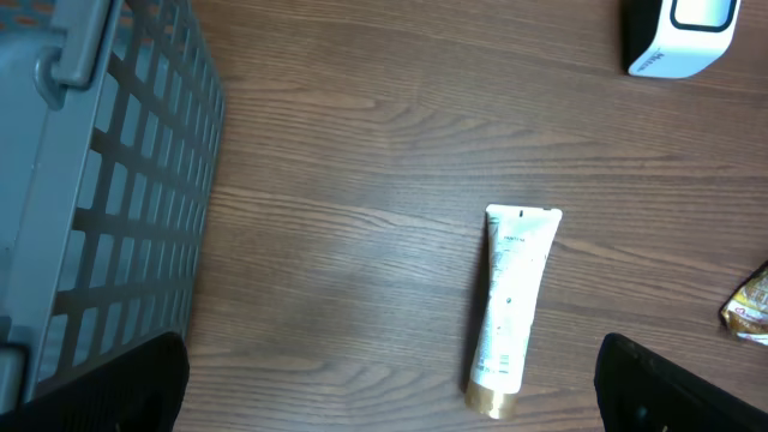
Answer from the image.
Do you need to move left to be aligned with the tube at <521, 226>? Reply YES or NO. NO.
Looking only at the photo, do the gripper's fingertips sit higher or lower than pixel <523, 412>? The gripper's fingertips are higher in the photo.
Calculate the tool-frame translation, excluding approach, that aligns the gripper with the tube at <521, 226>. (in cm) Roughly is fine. To line the gripper up with the tube at <521, 226> in its own frame, it should move 14 centimetres right and 11 centimetres down.
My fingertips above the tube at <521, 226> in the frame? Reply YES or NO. NO.
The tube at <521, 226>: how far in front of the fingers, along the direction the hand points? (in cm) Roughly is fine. Along where the gripper points, the separation between its tips and the tube at <521, 226> is 28 centimetres.
